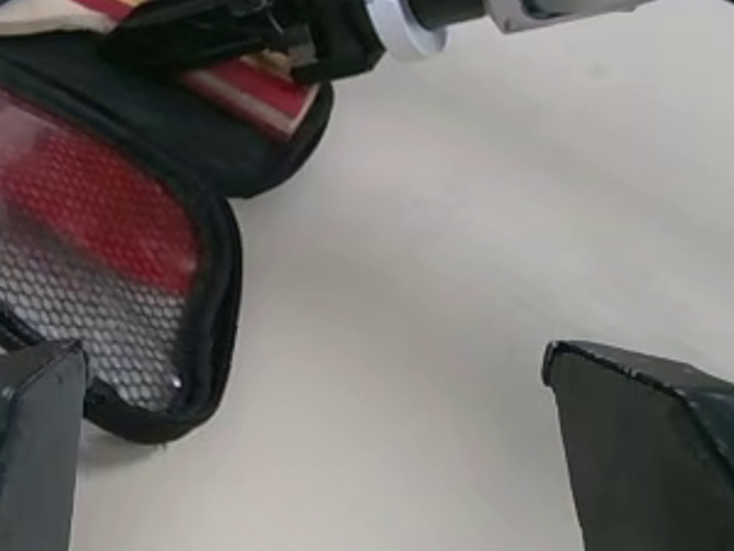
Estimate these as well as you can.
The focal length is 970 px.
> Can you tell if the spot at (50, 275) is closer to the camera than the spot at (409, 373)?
yes
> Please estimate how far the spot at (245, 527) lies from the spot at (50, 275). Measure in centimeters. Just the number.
7.9
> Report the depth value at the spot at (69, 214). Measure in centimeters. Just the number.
25.6
